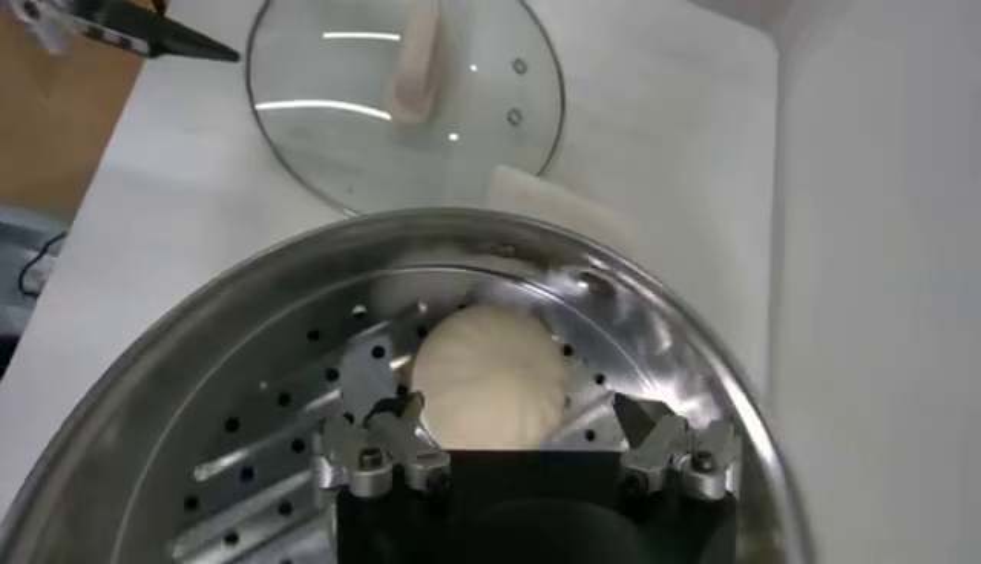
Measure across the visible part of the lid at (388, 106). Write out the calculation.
Physical span ≈ 27.5 cm
Edges: (253, 106), (563, 106)
Span in pixels = 563 - 253 = 310 px
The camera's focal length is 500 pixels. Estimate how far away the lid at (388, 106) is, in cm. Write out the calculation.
Depth = focal length · physical span / span in pixels = 500 · 27.5 / 310 = 44.4 cm
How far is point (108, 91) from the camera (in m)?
1.119
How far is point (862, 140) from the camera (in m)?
0.439
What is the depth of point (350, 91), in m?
0.443
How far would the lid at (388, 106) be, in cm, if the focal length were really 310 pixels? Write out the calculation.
Depth = focal length · physical span / span in pixels = 310 · 27.5 / 310 = 27.5 cm
